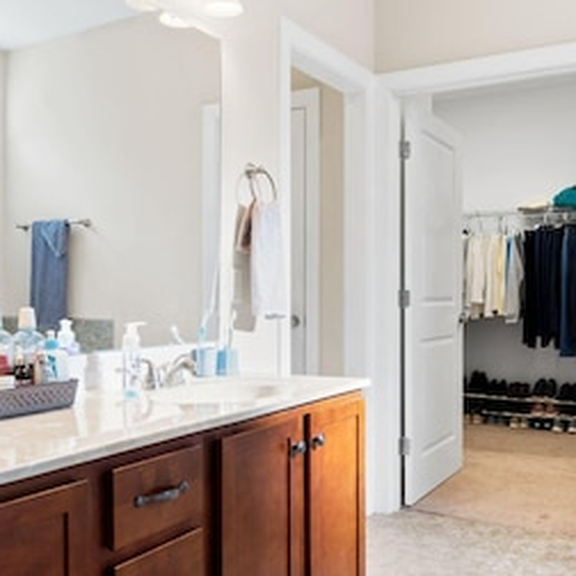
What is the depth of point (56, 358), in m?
1.762
